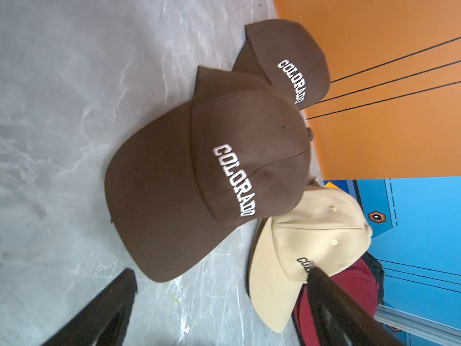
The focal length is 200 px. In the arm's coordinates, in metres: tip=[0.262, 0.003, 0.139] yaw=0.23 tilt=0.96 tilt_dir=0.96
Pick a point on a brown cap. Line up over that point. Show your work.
Brown cap: pixel (210, 169)
Spot straight below the gripper: (133, 240)
Gap right in the image ≈ 0.049 m
Gap up in the image ≈ 0.056 m
Image right, in the arm's axes = (cos(yaw), sin(yaw)) = (cos(0.23), sin(0.23)) = (0.974, 0.228)
Image up, in the arm's axes = (-sin(yaw), cos(yaw)) = (-0.228, 0.974)
Move = gap right × image right + gap up × image up = 0.049 × (0.974, 0.228) + 0.056 × (-0.228, 0.974) = (0.035, 0.066) m
Goal = tip + move = (0.262, 0.003) + (0.035, 0.066) = (0.297, 0.069) m
Length of the move = √(0.035² + 0.066²) = 0.075 m
Already lined up (within 0.02 m)? 0.075 ≥ 0.02, so no
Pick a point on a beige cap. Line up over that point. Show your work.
Beige cap: pixel (321, 235)
Spot straight below the gripper: (133, 240)
Gap right in the image ≈ 0.245 m
Gap up in the image ≈ -0.024 m (as if seen from straight overhead; perspective puts the point's pixel above the landing spot)
Image right, in the arm's axes = (cos(yaw), sin(yaw)) = (cos(0.23), sin(0.23)) = (0.974, 0.228)
Image up, in the arm's axes = (-sin(yaw), cos(yaw)) = (-0.228, 0.974)
Move = gap right × image right + gap up × image up = 0.245 × (0.974, 0.228) + (-0.024) × (-0.228, 0.974) = (0.244, 0.032) m
Goal = tip + move = (0.262, 0.003) + (0.244, 0.032) = (0.506, 0.035) m
Length of the move = √(0.244² + 0.032²) = 0.246 m
Already lined up (within 0.02 m)? 0.246 ≥ 0.02, so no
